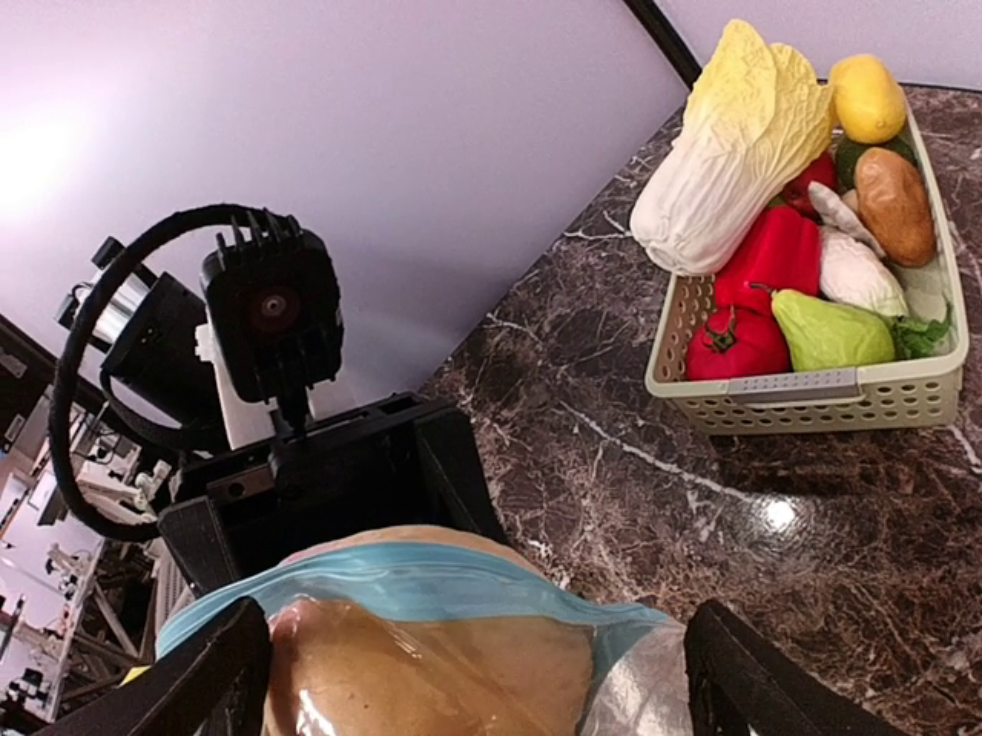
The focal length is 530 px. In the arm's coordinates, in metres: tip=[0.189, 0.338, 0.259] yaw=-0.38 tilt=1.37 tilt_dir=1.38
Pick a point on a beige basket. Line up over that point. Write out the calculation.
Beige basket: pixel (912, 391)
Going straight down, the gripper lands at: (478, 635)
Gap right in the image ≈ 0.140 m
Gap up in the image ≈ 0.123 m
Image right, in the arm's axes = (cos(yaw), sin(yaw)) = (cos(-0.38), sin(-0.38)) = (0.929, -0.371)
Image up, in the arm's axes = (-sin(yaw), cos(yaw)) = (0.371, 0.929)
Move = gap right × image right + gap up × image up = 0.140 × (0.929, -0.371) + 0.123 × (0.371, 0.929) = (0.176, 0.062) m
Goal = tip + move = (0.189, 0.338) + (0.176, 0.062) = (0.365, 0.400) m
Length of the move = √(0.176² + 0.062²) = 0.187 m
Lined up to begin with (within 0.02 m)? 0.187 ≥ 0.02, so no
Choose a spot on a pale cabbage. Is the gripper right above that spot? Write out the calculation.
Pale cabbage: pixel (758, 111)
Going straight down, the gripper lands at: (478, 635)
Gap right in the image ≈ 0.169 m
Gap up in the image ≈ 0.307 m
Image right, in the arm's axes = (cos(yaw), sin(yaw)) = (cos(-0.38), sin(-0.38)) = (0.929, -0.371)
Image up, in the arm's axes = (-sin(yaw), cos(yaw)) = (0.371, 0.929)
Move = gap right × image right + gap up × image up = 0.169 × (0.929, -0.371) + 0.307 × (0.371, 0.929) = (0.271, 0.223) m
Goal = tip + move = (0.189, 0.338) + (0.271, 0.223) = (0.460, 0.561) m
Length of the move = √(0.271² + 0.223²) = 0.351 m
Lined up (within 0.02 m)? 0.351 ≥ 0.02, so no
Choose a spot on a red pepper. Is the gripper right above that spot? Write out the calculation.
Red pepper: pixel (778, 256)
Going straight down, the gripper lands at: (478, 635)
Gap right in the image ≈ 0.119 m
Gap up in the image ≈ 0.249 m
Image right, in the arm's axes = (cos(yaw), sin(yaw)) = (cos(-0.38), sin(-0.38)) = (0.929, -0.371)
Image up, in the arm's axes = (-sin(yaw), cos(yaw)) = (0.371, 0.929)
Move = gap right × image right + gap up × image up = 0.119 × (0.929, -0.371) + 0.249 × (0.371, 0.929) = (0.203, 0.187) m
Goal = tip + move = (0.189, 0.338) + (0.203, 0.187) = (0.392, 0.525) m
Length of the move = √(0.203² + 0.187²) = 0.276 m
Lined up (within 0.02 m)? 0.276 ≥ 0.02, so no
